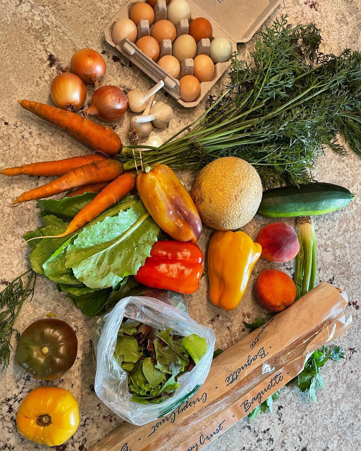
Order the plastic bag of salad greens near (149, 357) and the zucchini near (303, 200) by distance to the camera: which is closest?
the plastic bag of salad greens
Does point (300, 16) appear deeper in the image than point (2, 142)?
yes
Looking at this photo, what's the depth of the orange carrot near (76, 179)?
0.775 m
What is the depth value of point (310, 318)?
0.833 m
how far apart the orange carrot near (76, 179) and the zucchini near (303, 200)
0.436 m
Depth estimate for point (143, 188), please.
0.784 m
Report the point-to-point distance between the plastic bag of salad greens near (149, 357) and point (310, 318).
0.313 m
